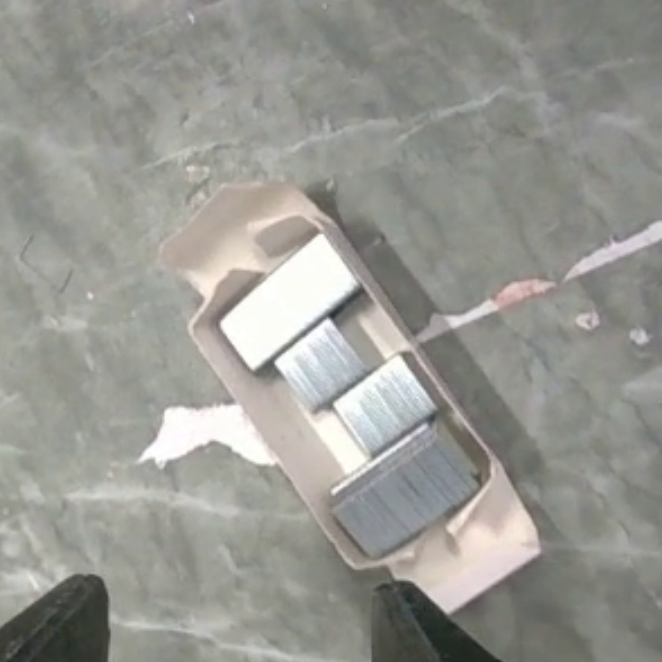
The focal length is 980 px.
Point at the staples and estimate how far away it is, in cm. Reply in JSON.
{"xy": [354, 404], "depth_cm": 18.0}
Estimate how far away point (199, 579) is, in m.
0.205
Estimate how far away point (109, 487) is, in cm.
20.9
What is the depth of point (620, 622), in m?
0.174
